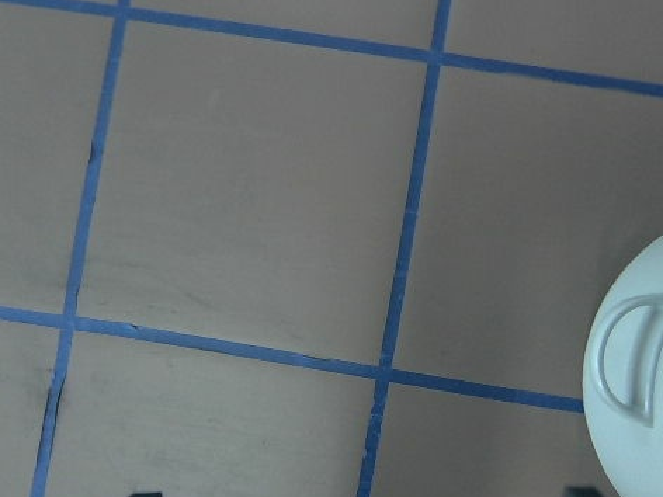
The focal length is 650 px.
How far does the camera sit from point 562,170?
1.586 ft

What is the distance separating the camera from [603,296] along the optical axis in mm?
479

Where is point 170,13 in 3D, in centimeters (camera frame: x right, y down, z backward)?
(-12.2, -17.8, -49.2)

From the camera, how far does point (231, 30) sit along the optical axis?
491 millimetres

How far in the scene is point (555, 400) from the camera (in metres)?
0.474

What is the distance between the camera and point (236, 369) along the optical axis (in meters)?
0.477

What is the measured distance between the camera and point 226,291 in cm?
48.0

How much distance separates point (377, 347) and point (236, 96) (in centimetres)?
21.5

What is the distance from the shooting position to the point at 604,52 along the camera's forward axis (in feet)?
1.601

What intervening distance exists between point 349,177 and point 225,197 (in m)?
0.093

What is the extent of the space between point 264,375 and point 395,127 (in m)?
0.208

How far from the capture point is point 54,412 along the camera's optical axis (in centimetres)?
47.6

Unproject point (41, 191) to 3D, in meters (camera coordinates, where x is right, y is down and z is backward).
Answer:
(-0.219, -0.043, -0.486)

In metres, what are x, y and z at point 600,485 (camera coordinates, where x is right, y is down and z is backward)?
(0.194, 0.171, -0.471)

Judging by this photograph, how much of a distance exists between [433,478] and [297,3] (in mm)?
366

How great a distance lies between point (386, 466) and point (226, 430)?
12.1 cm

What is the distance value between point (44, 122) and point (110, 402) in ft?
0.712

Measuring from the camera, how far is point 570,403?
1.555ft
